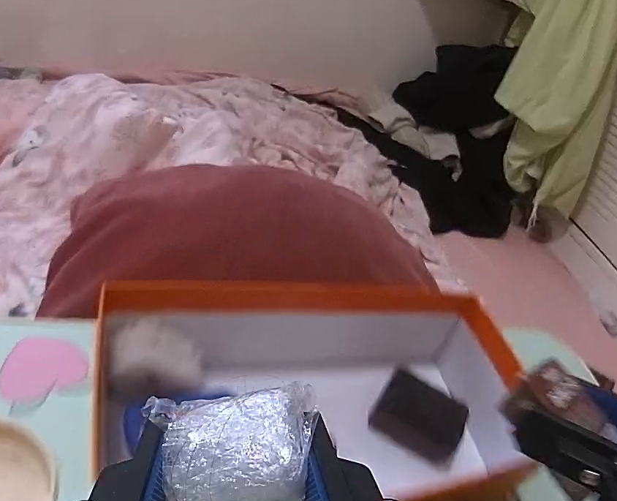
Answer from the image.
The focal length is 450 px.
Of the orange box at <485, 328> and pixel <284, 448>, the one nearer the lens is pixel <284, 448>.
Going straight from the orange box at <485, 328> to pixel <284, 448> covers 214 millimeters.
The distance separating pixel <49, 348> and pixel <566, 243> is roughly 1210 millimeters.
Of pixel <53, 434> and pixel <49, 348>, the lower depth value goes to pixel <53, 434>.
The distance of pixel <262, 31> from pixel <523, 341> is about 1168 millimeters.
